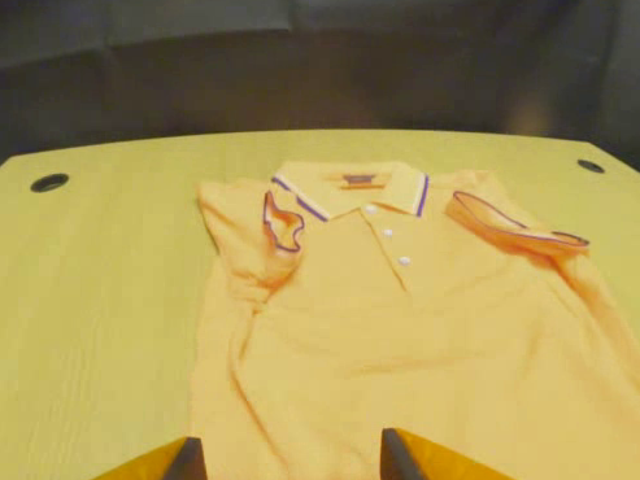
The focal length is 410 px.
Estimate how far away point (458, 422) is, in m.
0.220
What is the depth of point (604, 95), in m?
0.689
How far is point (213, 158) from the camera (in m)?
0.582
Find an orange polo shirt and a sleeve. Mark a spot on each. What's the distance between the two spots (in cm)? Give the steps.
Orange polo shirt: pixel (412, 314), depth ≈ 30.4 cm
Sleeve: pixel (256, 227), depth ≈ 38.6 cm
Offset in the image plane ≈ 14.8 cm
Depth offset = 38.6 − 30.4 = 8.2 cm
Straight-line distance = √(offset in the image plane² + depth offset²) = √(14.8² + 8.2²) = 16.9 cm
